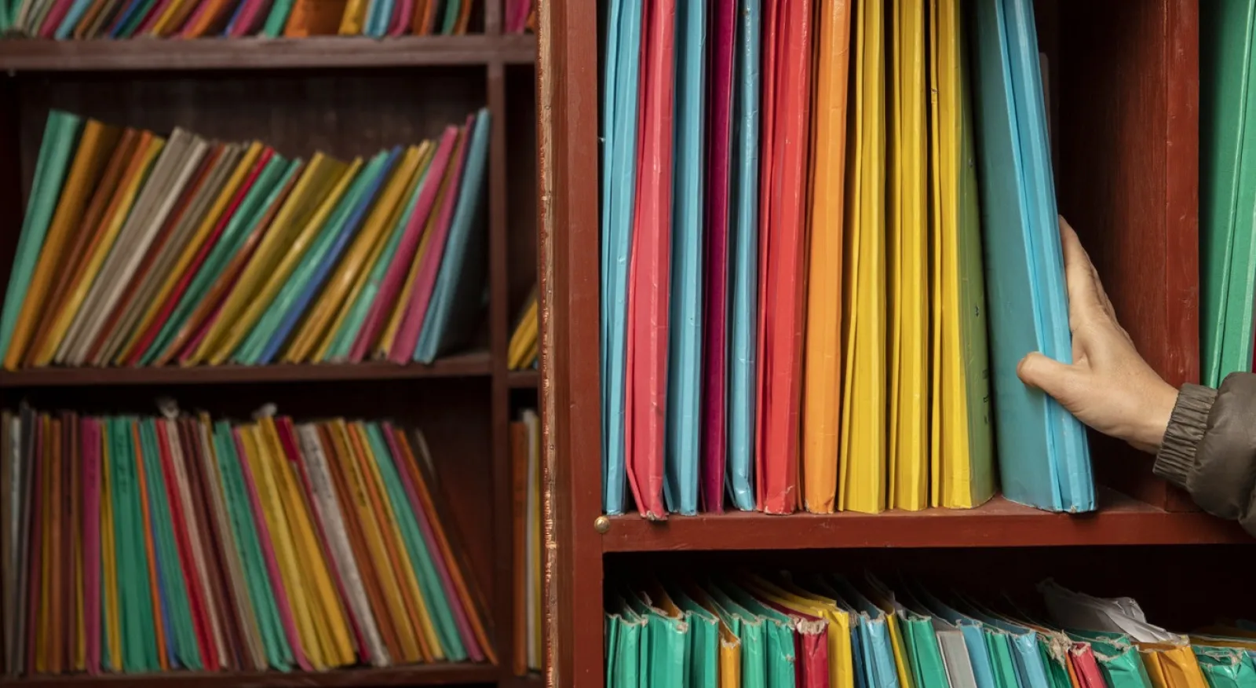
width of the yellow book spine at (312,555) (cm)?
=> I'd estimate 2.7 centimeters.
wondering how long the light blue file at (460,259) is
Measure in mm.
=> I'd guess 314 millimeters.
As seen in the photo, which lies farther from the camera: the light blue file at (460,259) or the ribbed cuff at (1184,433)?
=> The farther one is the light blue file.
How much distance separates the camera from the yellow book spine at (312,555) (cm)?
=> I'd estimate 181.6 centimeters.
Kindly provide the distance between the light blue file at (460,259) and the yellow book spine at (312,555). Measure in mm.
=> 422 millimeters or so.
